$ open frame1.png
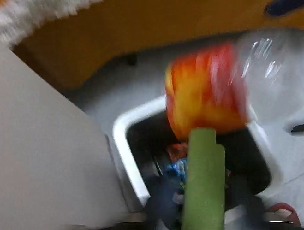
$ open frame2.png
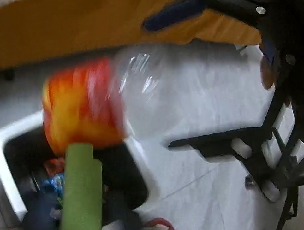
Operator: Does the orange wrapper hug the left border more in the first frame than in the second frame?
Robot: no
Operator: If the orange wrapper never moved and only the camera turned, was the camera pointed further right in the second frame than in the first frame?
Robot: yes
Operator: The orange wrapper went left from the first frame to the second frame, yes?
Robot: yes
